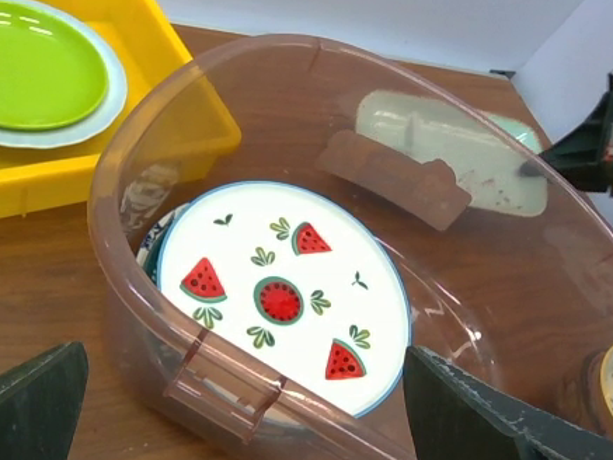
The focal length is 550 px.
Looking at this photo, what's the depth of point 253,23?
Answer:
70.8 centimeters.
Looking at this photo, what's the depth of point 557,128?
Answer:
95.4 centimeters.
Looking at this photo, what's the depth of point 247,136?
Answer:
47.6 centimeters.
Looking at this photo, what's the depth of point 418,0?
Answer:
78.1 centimeters.
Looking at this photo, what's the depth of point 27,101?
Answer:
42.9 centimeters.
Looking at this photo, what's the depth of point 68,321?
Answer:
37.6 centimeters.
